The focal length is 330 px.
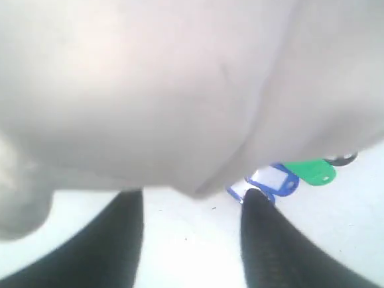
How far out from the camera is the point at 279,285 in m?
0.07

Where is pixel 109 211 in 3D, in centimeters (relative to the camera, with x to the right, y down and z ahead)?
(-2.3, 1.9, 9.5)

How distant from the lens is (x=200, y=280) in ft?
0.89

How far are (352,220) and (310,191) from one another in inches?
1.82

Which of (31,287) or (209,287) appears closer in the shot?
(31,287)

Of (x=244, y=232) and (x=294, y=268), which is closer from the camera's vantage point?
(x=294, y=268)

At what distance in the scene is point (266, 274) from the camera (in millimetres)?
86

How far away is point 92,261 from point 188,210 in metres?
0.17

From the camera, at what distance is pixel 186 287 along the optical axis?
0.27 meters

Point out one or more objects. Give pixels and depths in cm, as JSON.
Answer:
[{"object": "blue tag", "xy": [271, 180], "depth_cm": 23.5}]

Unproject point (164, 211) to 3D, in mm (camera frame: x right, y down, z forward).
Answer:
(-20, 49, 244)

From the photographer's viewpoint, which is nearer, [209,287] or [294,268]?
[294,268]

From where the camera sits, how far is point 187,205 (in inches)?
9.55

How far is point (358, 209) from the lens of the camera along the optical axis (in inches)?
9.98

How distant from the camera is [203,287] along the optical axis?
27.3 cm

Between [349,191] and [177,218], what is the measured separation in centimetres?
12.9

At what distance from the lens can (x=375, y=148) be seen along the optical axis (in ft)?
0.76

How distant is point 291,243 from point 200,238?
17.8 cm
